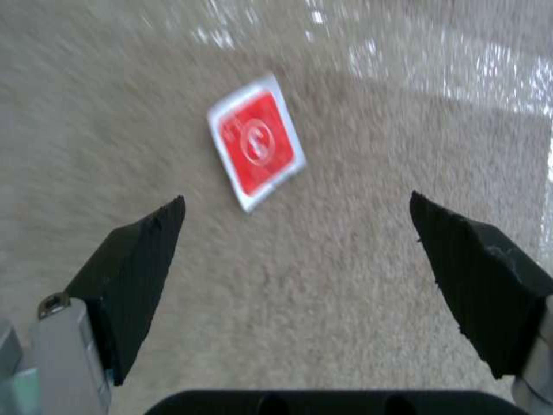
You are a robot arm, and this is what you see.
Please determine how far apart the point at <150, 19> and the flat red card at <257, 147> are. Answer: approx. 88 millimeters
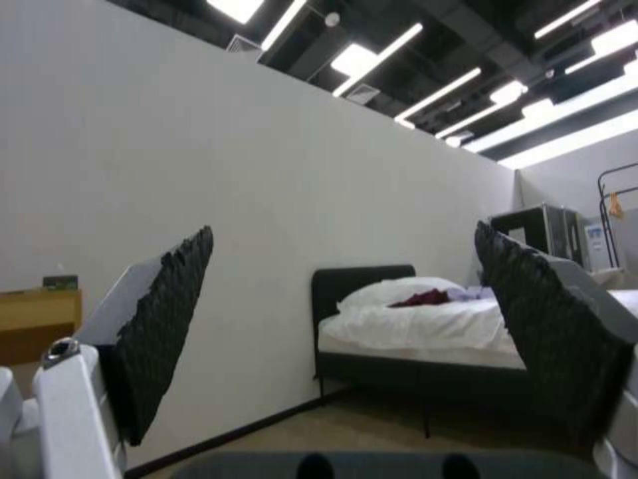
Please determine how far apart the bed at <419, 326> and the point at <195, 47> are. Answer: approx. 2011 millimeters
